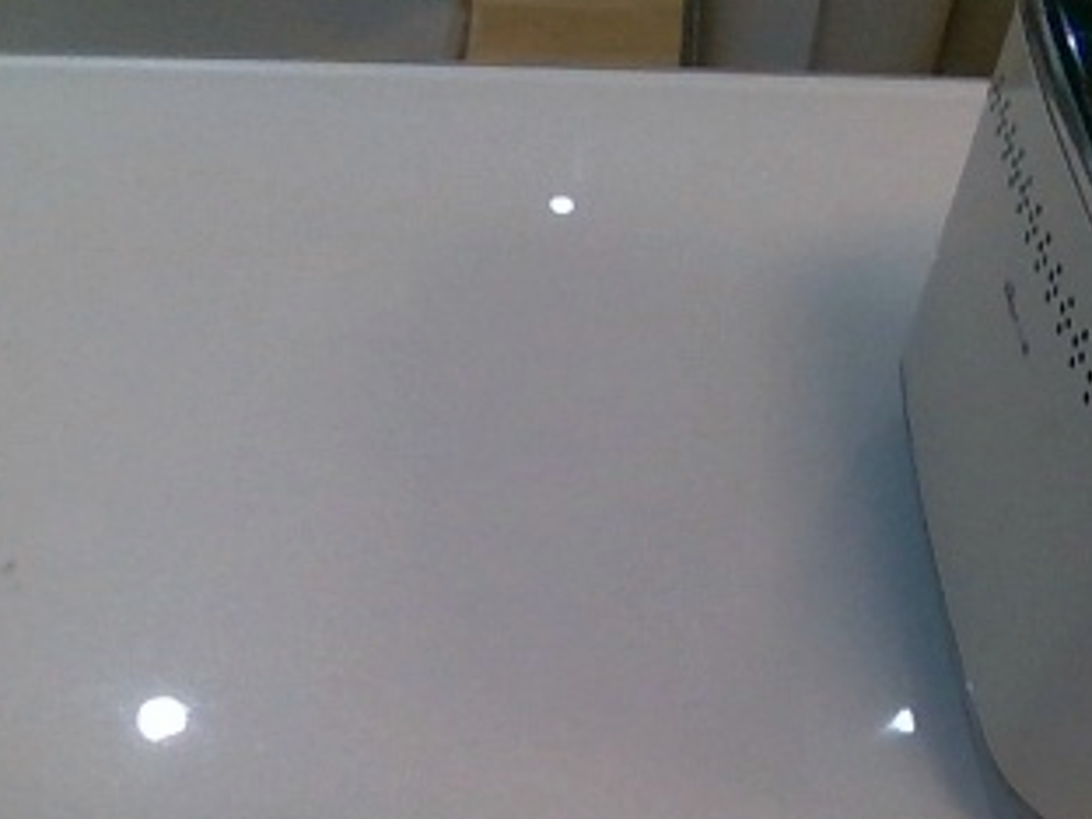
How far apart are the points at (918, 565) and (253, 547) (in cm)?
24.6
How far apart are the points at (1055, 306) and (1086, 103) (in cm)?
5.7
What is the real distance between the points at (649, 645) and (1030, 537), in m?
0.154
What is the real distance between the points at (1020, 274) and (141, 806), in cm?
32.5
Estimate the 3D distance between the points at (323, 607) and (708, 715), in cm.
15.3
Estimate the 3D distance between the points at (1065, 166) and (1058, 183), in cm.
0.5
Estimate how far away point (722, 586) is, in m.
0.565
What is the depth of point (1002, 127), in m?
0.429
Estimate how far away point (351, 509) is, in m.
0.561
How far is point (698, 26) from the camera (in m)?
1.072
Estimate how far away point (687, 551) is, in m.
0.552
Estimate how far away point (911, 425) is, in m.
0.524
